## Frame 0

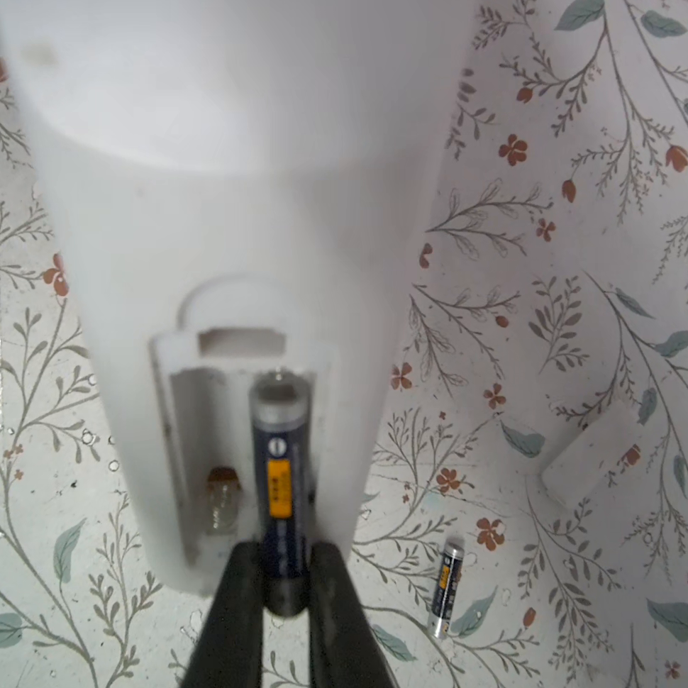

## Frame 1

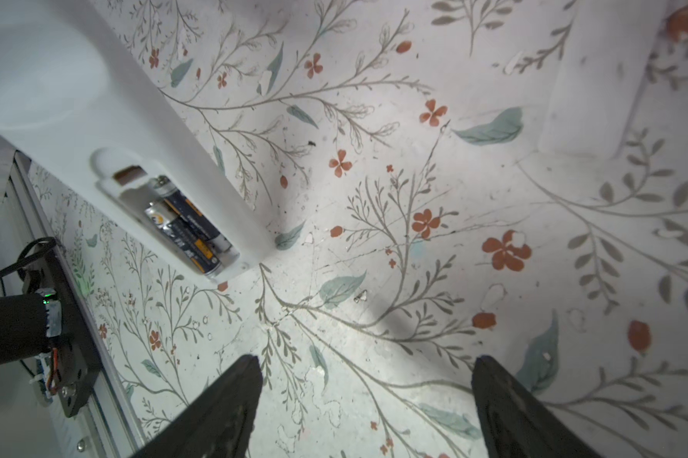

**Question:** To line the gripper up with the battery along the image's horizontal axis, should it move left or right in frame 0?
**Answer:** right

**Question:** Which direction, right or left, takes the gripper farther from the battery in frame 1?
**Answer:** right

